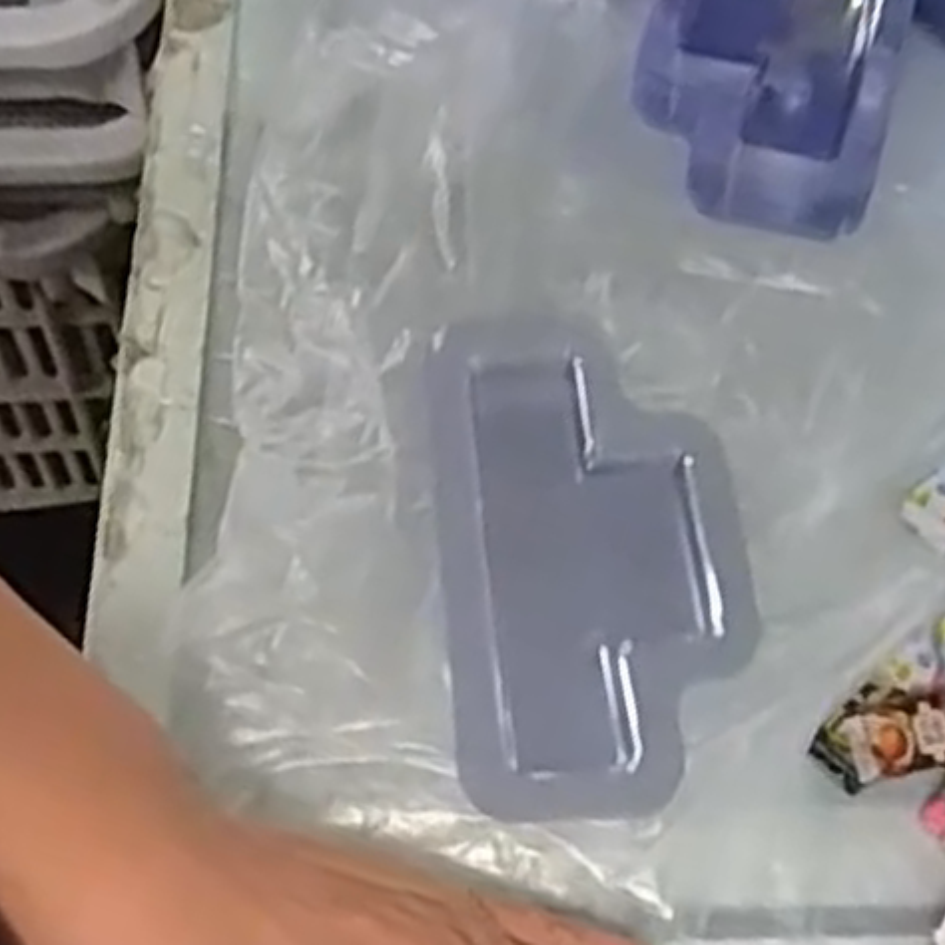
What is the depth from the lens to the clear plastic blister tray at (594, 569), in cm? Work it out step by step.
Edge pixels: (571, 325), (610, 817)
Actual span parallel to the image plane ~ 12.8 cm
Span in the image = sqrt((610 - 571)**2 + (817 - 325)**2) = 494 px
Focal length ~ 1470 px
Distance = focal length * actual span / span in the image = 1470 * 12.8 / 494 = 38.1 cm
